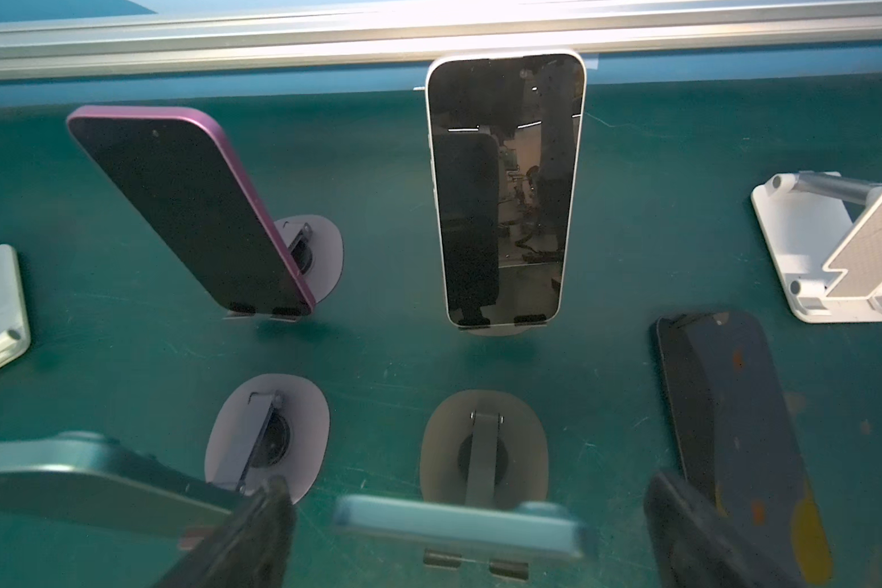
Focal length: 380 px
[request] To get the purple-edged phone more centred, should the arm rotate the camera a bit left?
A) yes B) no
[reply] A
[request] From the wrist camera's view, which side of the purple-edged phone faces away from the gripper: right or left?
A) right B) left
[reply] B
